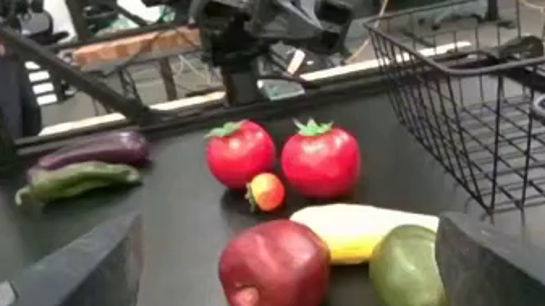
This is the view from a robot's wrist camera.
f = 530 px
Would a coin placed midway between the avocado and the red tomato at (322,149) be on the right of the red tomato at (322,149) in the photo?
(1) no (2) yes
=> 2
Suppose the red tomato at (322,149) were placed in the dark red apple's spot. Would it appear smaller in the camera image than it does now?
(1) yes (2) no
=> 2
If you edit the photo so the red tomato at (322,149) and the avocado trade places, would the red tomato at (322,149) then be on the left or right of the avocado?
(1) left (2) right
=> 2
